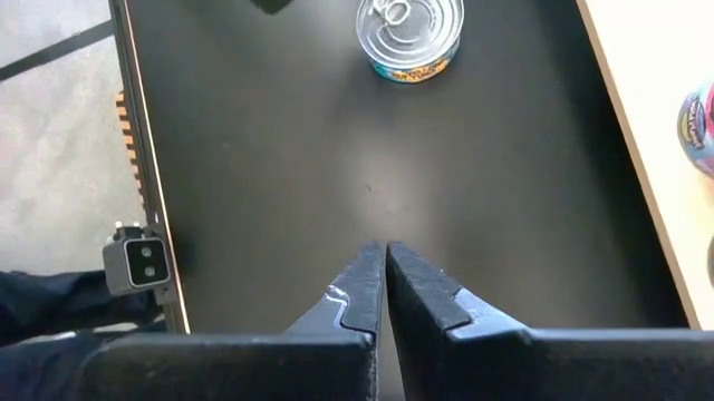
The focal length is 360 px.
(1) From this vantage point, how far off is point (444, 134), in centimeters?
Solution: ~30.4 centimeters
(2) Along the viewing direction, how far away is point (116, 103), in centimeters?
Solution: ~141.3 centimeters
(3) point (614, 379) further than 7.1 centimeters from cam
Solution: no
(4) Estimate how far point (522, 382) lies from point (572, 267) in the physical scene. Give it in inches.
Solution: ~11.0 inches
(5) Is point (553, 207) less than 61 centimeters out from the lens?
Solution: yes
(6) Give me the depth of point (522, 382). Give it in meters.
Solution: ~0.036 meters
